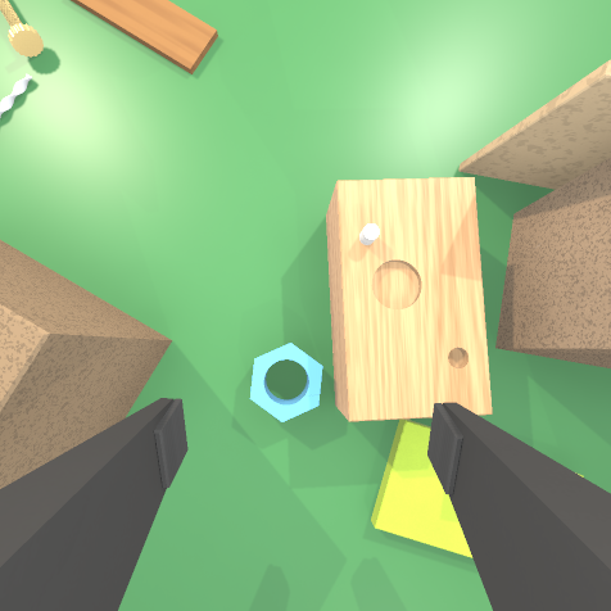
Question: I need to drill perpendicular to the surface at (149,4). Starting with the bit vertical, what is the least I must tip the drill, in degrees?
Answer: 0

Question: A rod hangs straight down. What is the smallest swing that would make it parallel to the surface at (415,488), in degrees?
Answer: 90

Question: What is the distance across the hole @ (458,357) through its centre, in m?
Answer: 0.009

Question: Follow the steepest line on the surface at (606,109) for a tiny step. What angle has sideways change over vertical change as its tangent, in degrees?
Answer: 11

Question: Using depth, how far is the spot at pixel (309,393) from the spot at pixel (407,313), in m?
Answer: 0.057

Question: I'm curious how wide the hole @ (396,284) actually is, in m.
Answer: 0.021

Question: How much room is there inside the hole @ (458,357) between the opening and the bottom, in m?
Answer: 0.005

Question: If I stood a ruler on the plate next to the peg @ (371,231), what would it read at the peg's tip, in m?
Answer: 0.008

